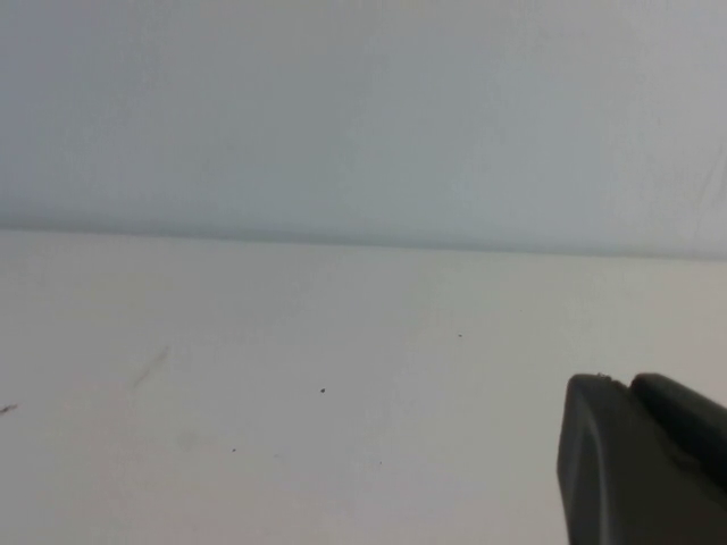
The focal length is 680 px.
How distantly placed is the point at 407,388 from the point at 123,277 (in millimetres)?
321

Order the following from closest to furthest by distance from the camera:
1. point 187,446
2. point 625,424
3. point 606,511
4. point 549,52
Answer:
point 606,511
point 625,424
point 187,446
point 549,52

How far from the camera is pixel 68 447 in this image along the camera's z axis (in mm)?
405

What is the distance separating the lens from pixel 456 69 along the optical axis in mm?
626

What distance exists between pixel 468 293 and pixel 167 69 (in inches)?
13.42

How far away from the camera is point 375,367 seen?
0.49 metres

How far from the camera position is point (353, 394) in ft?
1.49

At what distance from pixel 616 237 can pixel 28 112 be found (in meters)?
0.59

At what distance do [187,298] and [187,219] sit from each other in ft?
0.43

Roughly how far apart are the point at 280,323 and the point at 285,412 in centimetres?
13.1

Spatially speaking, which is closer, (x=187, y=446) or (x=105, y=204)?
(x=187, y=446)

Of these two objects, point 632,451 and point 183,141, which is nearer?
point 632,451

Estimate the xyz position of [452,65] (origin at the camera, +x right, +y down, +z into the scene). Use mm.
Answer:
(85, -196, 623)

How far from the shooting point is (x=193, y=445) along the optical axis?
40.6cm

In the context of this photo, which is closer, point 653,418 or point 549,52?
point 653,418

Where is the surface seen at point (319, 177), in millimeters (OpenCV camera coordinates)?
(-39, -103, 679)

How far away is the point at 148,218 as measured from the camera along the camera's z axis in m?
0.70

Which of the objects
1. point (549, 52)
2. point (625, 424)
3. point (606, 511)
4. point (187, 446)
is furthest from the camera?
point (549, 52)

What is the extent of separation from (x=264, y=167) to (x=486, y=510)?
427 millimetres

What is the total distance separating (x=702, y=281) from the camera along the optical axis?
24.59 inches

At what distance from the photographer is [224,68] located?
630 mm

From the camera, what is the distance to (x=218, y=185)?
685 millimetres

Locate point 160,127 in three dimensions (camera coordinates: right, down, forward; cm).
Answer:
(-18.9, -14.7, 65.8)
